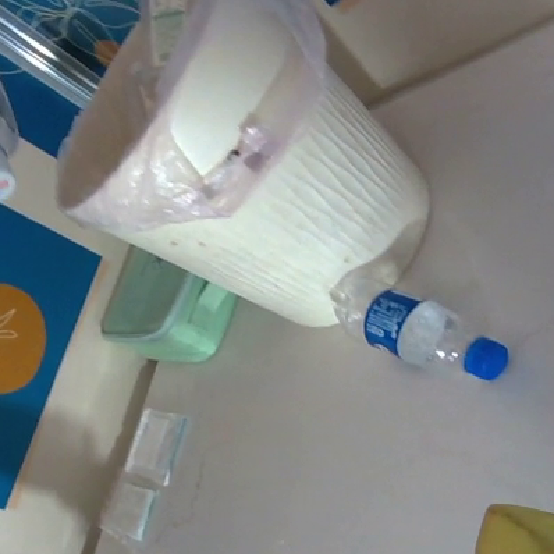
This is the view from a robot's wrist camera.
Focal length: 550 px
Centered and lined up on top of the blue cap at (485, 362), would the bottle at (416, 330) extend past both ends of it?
yes
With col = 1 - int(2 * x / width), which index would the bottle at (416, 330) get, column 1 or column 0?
column 0
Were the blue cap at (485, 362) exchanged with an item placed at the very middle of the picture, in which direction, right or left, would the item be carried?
right
